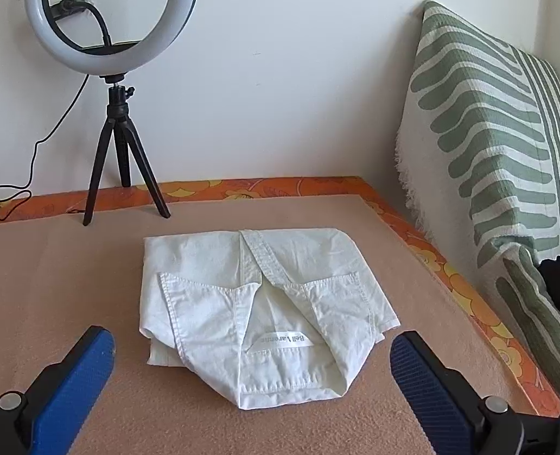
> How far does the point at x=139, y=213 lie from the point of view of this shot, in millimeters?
About 487 millimeters from the camera.
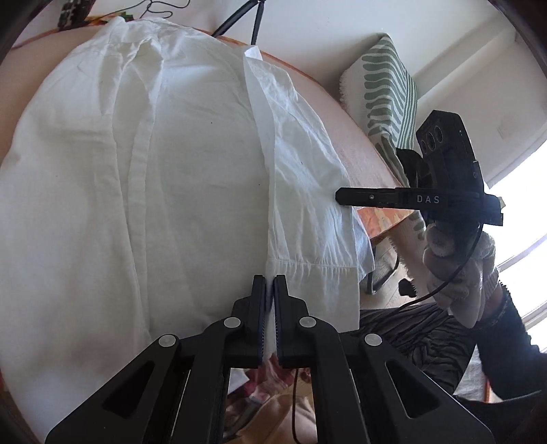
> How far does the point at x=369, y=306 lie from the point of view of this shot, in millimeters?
About 769 millimeters from the camera.
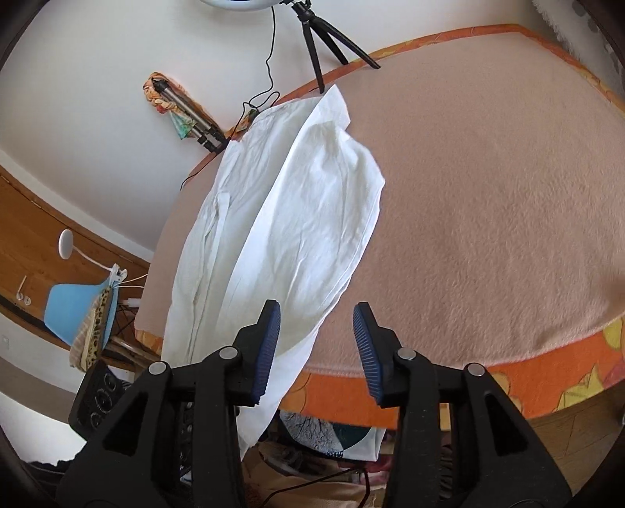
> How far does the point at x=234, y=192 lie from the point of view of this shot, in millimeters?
About 395 millimeters from the camera.
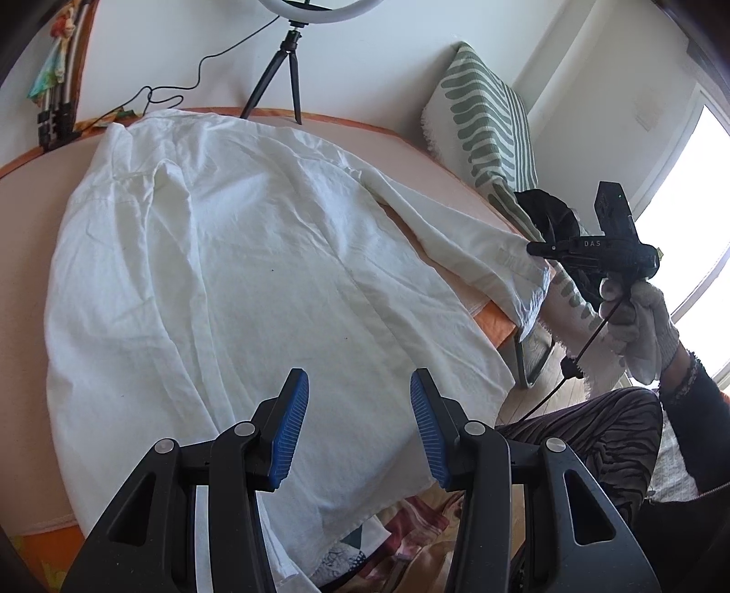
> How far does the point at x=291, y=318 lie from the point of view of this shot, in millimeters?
About 177 millimeters from the camera.
